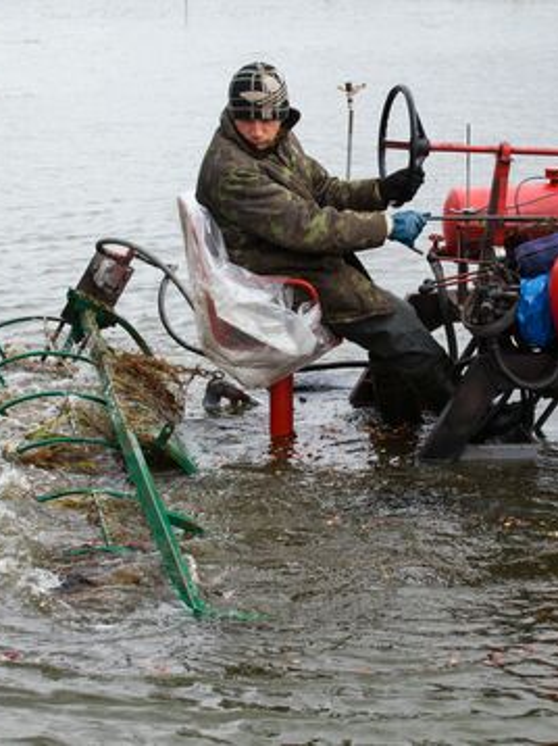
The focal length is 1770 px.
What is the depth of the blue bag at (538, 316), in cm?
820.3
